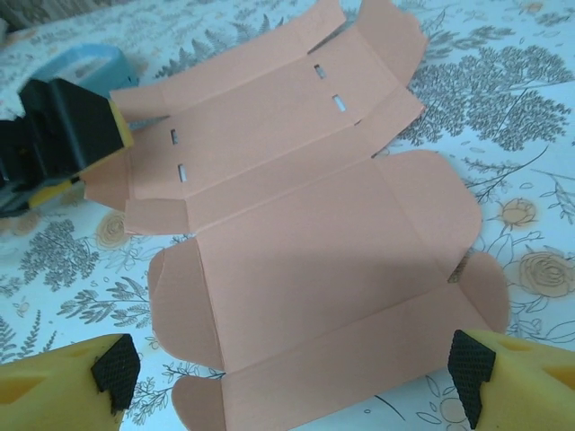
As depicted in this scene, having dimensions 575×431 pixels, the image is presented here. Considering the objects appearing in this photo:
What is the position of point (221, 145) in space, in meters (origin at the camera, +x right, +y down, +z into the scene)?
(-0.060, -0.060, 0.306)

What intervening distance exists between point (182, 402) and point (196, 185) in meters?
0.163

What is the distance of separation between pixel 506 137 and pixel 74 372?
0.267 meters

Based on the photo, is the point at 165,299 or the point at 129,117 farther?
the point at 129,117

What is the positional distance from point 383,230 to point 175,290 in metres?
0.144

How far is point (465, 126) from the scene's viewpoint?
0.250 m

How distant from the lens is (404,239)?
218 millimetres

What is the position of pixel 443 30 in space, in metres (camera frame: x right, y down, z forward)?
(0.136, -0.163, 0.307)

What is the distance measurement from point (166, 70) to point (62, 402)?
0.396 metres

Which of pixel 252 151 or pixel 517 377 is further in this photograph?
pixel 252 151

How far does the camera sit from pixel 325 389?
0.612 ft

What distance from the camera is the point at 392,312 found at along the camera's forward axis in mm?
198

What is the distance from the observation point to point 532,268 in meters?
0.191

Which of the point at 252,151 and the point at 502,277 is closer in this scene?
the point at 502,277

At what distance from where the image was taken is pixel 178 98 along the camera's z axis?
1.174 ft

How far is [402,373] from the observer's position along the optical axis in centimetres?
18.1

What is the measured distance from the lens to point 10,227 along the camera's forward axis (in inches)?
12.79

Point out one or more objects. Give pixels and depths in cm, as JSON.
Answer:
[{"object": "box", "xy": [305, 233], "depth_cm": 23.9}]
